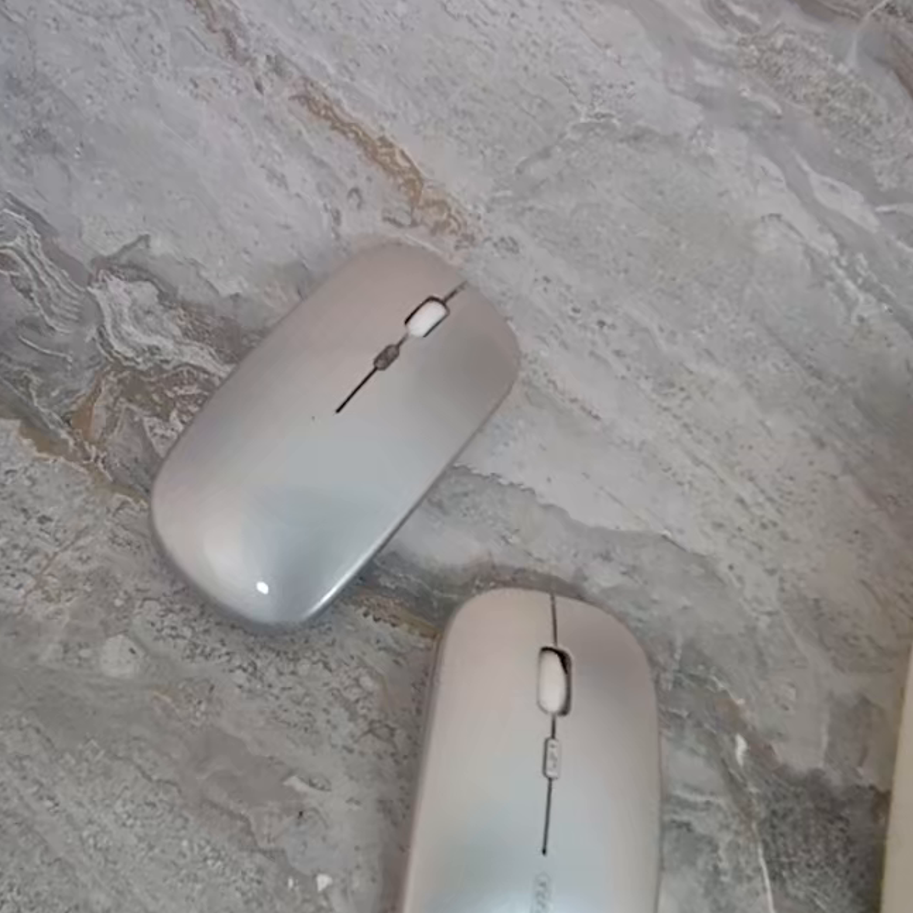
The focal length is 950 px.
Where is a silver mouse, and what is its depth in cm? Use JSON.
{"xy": [532, 855], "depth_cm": 20.2}
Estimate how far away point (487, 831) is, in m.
0.20
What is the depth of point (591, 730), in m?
0.22
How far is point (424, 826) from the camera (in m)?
0.20
